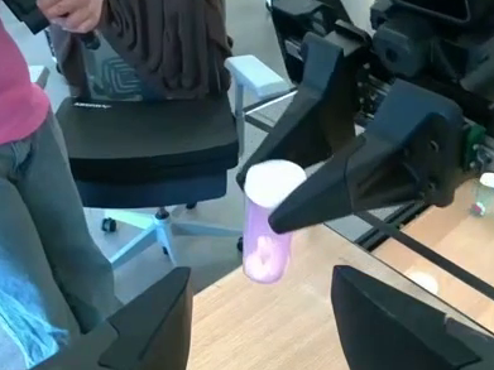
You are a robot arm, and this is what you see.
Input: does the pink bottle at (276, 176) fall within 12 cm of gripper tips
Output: yes
